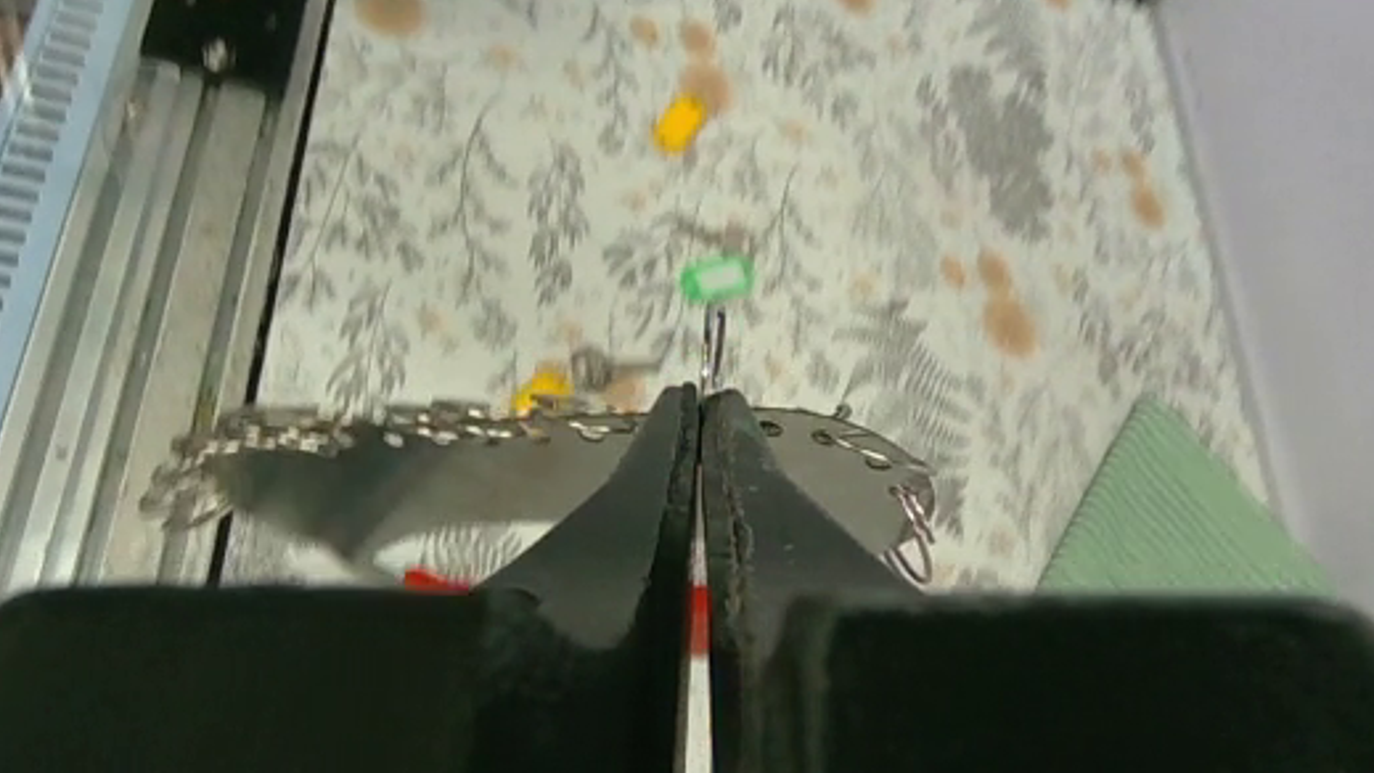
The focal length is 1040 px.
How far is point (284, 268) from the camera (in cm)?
50.9
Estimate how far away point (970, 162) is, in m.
0.772
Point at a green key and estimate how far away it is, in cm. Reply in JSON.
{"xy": [721, 279], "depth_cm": 62.3}
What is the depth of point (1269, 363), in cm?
83.1
